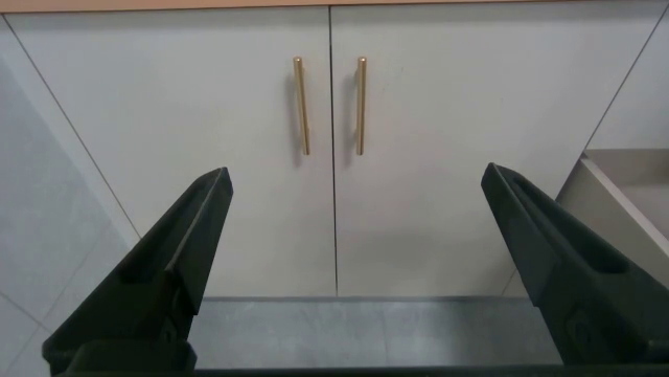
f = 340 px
Find the distance between pixel (290, 30) and the camera. Give it in centimetres. Answer in a sentence. Answer: The camera is 39.2 centimeters from pixel (290, 30).
Quick one: depth of pixel (434, 176), in centimetres? Answer in a sentence. Answer: I'd say 55.3 centimeters.
Camera-to-pixel (82, 119) range, in centimetres? Tell me briefly. Answer: 47.2 centimeters.
pixel (160, 197) further from lens than pixel (662, 252)
Return a boolean. Answer: true
If I drew a straight line from pixel (290, 30) to pixel (279, 159), how long would it be, in centimetres? Tell me briefly. Answer: Best guess: 19.1 centimeters.
I'd like the distance from the camera to pixel (236, 113). Give it in centimetres. Answer in a sentence. Answer: Pixel (236, 113) sits about 46.7 centimeters away.
